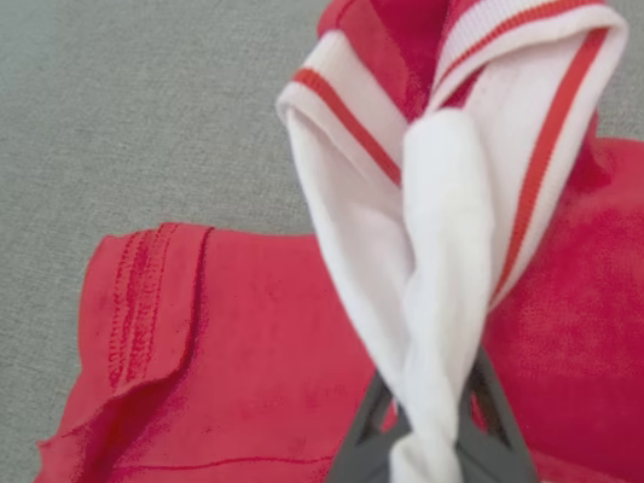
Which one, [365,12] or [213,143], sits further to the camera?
[213,143]

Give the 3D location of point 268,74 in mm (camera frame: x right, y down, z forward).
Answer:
(-21, -69, 260)

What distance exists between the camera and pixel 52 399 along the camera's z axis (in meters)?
0.224

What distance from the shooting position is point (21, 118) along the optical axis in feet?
1.030

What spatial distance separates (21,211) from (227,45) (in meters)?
0.113

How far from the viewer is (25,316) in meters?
0.247

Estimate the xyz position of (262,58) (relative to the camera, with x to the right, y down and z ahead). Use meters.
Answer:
(-0.024, -0.078, 0.268)

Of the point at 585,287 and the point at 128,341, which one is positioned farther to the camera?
the point at 128,341

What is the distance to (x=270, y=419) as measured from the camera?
162mm

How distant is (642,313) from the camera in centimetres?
13.8

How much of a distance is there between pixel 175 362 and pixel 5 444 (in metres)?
0.089

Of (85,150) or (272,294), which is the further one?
(85,150)

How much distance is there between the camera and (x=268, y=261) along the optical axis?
0.191 m

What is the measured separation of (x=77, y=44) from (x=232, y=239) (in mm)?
187

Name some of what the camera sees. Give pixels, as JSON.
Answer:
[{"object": "white band", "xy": [453, 199]}]

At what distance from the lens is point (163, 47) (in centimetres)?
29.9

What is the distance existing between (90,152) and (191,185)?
0.206ft

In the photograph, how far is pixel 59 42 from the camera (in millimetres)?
341
